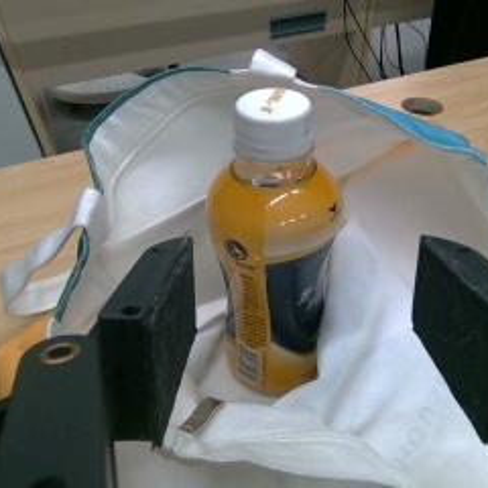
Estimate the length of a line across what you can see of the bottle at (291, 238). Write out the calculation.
True size ≈ 5.2 cm
Opposite edges: (216, 250), (337, 232)
Size in the image = √((337 − 216)² + (250 − 232)²) = 122 px
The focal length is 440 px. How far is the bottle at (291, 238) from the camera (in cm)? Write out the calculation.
Distance = focal length × true size / size in the image = 440 × 5.2 / 122 = 18.8 cm
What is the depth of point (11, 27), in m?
1.166
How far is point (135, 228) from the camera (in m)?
0.250
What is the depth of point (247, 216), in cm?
17.6
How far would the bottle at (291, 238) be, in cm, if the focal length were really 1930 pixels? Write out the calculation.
Distance = focal length × true size / size in the image = 1930 × 5.2 / 122 = 82.3 cm
